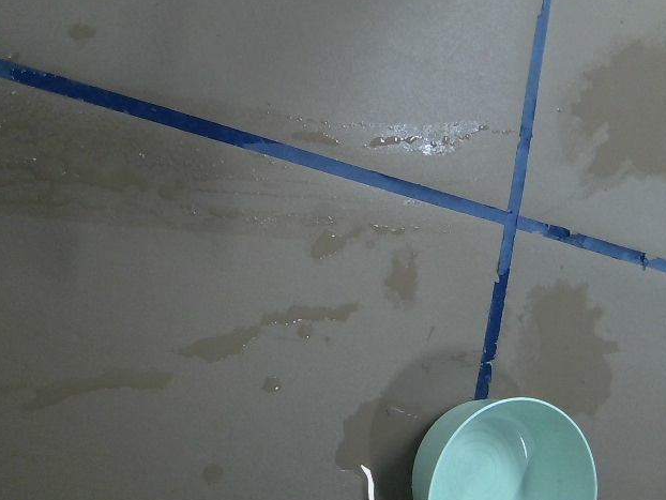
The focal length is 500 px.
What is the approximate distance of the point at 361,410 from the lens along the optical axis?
0.315m

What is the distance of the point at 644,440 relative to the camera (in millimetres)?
378

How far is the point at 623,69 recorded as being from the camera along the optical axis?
392 mm

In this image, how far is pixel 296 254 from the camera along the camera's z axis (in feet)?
1.012

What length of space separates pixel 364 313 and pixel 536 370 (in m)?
0.138

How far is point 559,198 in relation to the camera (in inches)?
14.47

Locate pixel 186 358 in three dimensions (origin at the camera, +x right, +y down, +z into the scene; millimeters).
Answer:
(-84, 62, 287)

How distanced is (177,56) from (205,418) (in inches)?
8.35

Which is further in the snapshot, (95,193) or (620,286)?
(620,286)

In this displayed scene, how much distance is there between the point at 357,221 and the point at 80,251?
0.162 m

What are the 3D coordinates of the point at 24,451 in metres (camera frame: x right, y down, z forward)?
(-0.163, 0.106, 0.261)

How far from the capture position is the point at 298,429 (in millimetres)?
303

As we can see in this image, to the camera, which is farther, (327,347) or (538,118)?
(538,118)

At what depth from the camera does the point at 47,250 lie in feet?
0.884

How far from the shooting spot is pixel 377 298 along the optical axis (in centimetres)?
32.3

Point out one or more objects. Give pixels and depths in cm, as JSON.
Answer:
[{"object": "bowl", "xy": [506, 457], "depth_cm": 33.6}]

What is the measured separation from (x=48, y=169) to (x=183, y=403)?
0.149 meters
